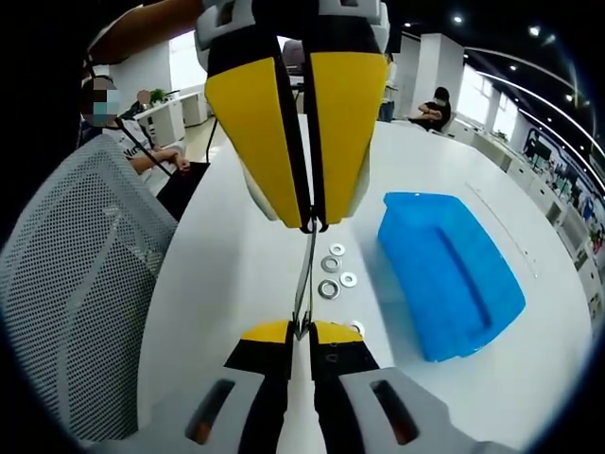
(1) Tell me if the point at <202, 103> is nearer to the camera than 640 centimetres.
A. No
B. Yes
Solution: B
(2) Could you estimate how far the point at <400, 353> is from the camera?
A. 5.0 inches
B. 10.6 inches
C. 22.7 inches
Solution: A
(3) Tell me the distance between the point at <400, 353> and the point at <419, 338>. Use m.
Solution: 0.023 metres
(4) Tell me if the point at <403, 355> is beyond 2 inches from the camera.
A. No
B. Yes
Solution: B
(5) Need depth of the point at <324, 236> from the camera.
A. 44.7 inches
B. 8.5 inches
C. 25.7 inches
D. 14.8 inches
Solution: B
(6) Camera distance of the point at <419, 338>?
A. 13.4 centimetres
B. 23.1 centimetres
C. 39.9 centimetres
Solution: A
